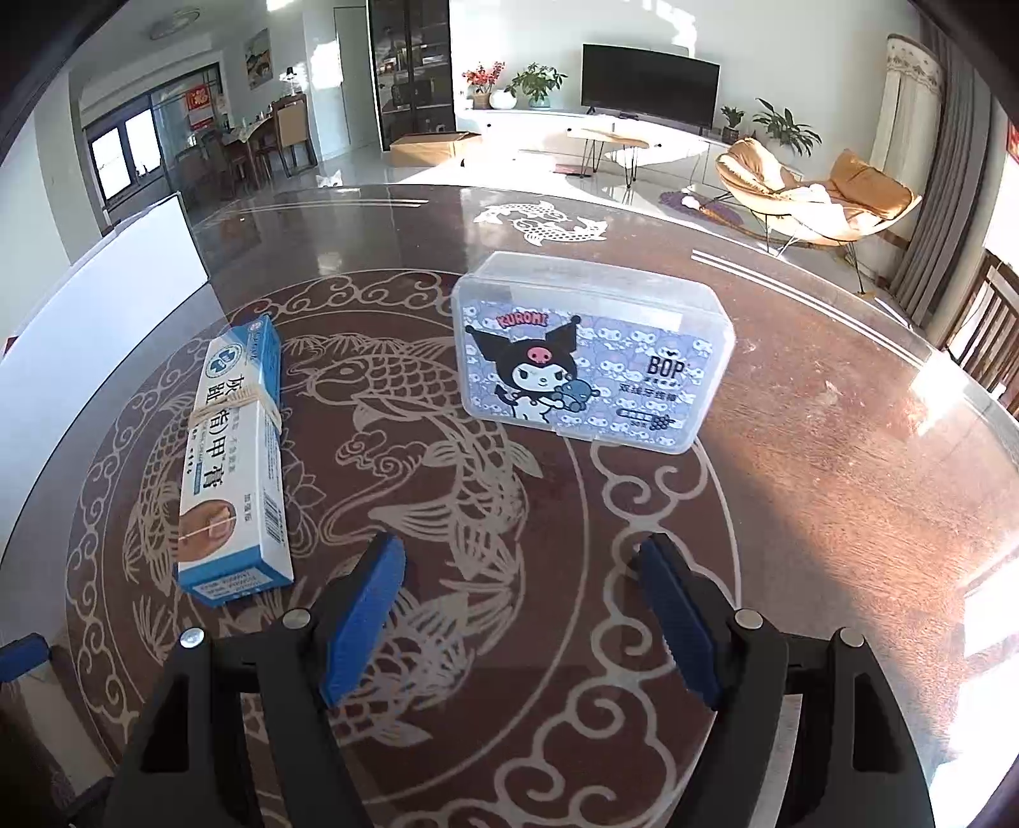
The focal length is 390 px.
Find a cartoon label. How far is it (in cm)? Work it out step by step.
Pixel: (593, 351)
Edge pixels: (465, 351), (698, 398)
Size in pixels = sqrt((698 - 465)^2 + (398 - 351)^2) = 238 px
True size: about 8.1 cm
Distance from the camera = focal length * true size / size in pixels = 390 * 8.1 / 238 = 13.3 cm
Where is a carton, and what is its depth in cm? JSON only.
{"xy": [233, 465], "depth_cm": 11.6}
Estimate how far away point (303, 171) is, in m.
2.941
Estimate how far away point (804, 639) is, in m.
0.062
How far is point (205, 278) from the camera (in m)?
0.264
